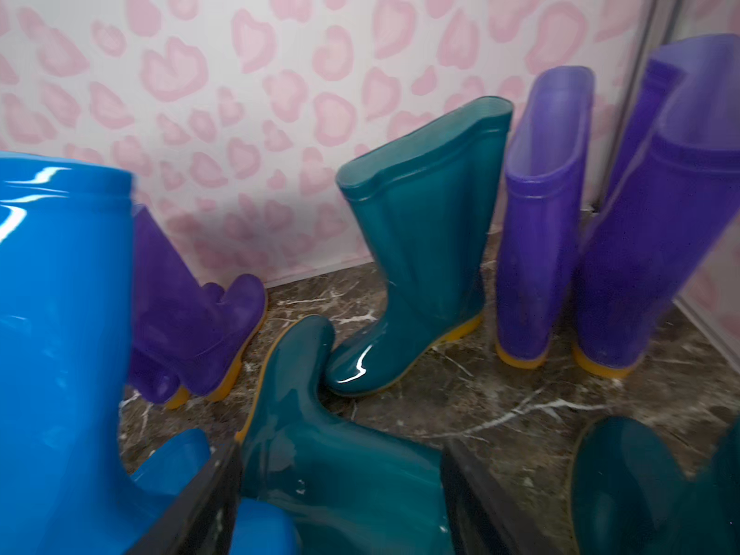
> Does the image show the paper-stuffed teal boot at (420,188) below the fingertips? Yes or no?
No
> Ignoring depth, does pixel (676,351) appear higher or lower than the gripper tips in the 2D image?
Higher
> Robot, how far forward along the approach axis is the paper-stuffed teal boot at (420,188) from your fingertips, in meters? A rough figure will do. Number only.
0.21
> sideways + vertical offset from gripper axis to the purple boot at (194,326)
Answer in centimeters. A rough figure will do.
left 21, down 18
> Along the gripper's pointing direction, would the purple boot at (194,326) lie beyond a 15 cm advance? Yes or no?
Yes
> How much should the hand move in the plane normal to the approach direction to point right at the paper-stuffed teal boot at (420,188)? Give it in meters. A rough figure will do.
right 0.07, up 0.03
